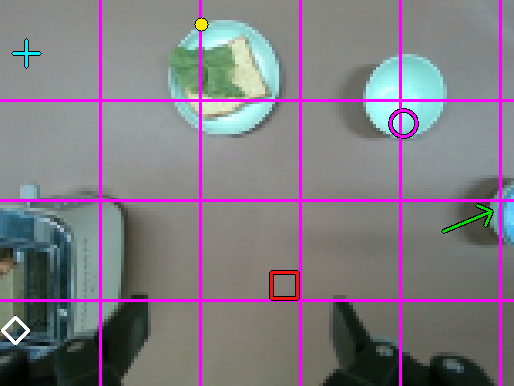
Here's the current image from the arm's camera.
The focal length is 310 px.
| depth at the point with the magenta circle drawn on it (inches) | 22 |
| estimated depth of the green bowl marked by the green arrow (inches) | 22 |
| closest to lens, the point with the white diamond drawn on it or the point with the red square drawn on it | point with the white diamond drawn on it |
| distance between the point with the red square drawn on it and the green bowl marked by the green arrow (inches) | 16 |
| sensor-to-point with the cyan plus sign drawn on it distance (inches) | 23 |
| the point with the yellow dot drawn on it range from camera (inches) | 23 |
